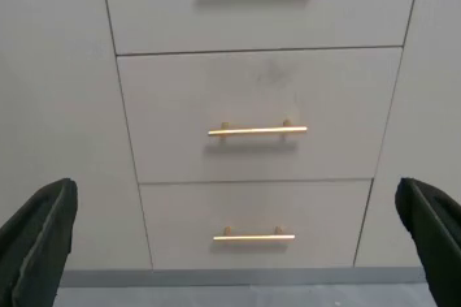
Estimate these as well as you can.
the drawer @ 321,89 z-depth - 61.8 cm
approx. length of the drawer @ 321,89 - 39.2 cm
